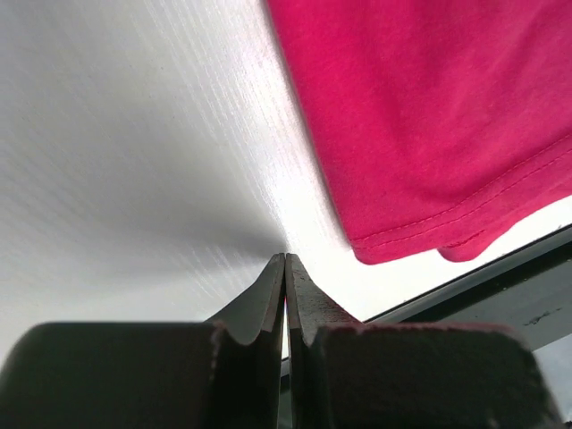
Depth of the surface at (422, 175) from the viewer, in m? 0.137 meters
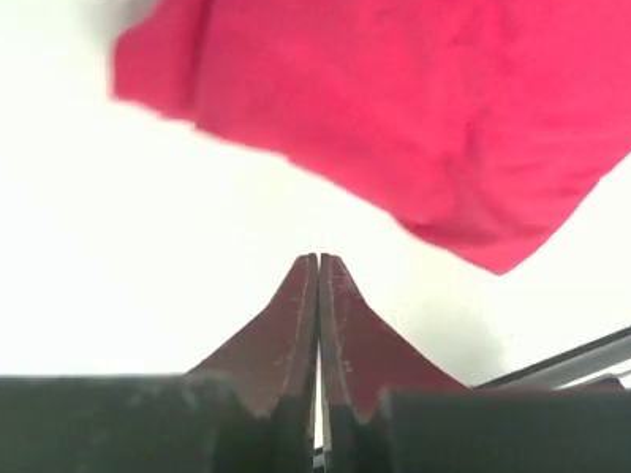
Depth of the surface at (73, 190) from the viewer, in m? 0.296 meters
